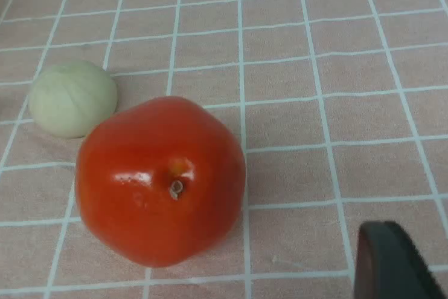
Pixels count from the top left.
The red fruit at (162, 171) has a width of 7.7 cm.
